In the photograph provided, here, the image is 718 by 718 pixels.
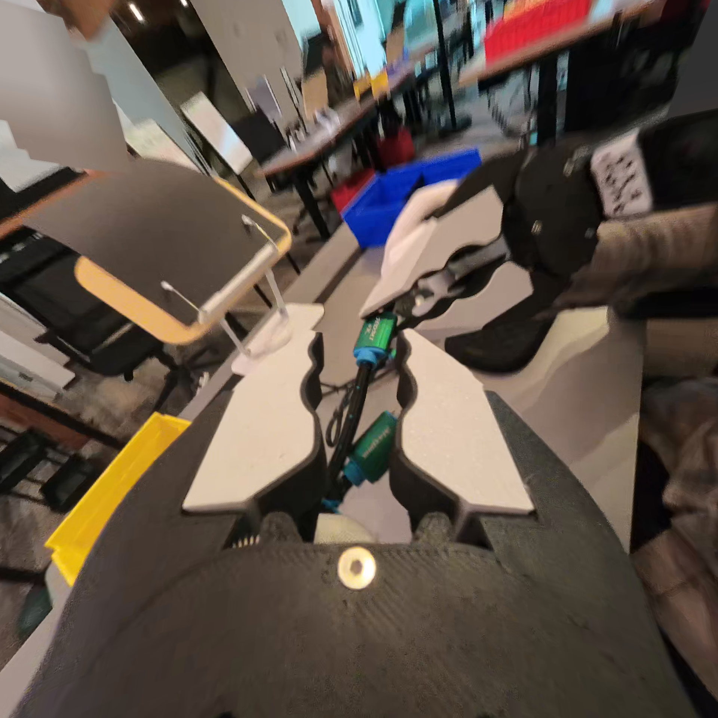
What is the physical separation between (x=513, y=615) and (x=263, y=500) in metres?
0.047

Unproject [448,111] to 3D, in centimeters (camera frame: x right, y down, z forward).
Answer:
(113.0, -312.6, 380.1)

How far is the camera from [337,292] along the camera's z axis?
73.6 centimetres

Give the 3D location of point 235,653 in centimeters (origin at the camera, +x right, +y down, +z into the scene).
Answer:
(-1.7, 4.0, 4.1)

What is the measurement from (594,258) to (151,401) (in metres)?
2.724

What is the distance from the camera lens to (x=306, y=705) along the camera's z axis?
3.7cm

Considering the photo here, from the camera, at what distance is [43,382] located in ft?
9.816

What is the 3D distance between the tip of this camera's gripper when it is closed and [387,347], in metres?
0.017

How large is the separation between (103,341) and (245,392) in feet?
7.604

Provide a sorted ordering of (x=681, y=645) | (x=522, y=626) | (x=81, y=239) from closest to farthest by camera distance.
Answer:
1. (x=522, y=626)
2. (x=681, y=645)
3. (x=81, y=239)

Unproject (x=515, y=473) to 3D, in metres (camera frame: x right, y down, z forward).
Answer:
(0.035, 0.026, 0.068)

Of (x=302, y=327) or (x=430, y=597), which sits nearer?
(x=430, y=597)

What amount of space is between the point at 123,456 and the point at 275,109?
3.872 m

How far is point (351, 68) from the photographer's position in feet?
12.431

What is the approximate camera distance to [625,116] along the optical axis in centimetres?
200.7

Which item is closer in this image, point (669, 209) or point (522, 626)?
point (522, 626)

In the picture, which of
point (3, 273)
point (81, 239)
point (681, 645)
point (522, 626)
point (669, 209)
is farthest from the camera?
point (3, 273)

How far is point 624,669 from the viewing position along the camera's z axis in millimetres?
42

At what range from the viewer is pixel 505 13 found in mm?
1606

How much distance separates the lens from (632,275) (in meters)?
0.271

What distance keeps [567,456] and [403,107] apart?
5.667 metres

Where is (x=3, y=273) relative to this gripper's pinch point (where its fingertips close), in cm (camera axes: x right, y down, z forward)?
(-139.3, -32.5, 103.6)

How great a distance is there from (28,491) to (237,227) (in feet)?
9.416

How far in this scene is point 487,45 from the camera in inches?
55.81

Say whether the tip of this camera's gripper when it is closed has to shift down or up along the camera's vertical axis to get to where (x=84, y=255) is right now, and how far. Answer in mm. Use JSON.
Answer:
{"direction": "up", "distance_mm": 168}

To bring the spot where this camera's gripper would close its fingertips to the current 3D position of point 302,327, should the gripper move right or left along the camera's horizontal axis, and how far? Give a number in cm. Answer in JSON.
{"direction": "left", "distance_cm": 13.1}

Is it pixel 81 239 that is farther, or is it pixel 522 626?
pixel 81 239
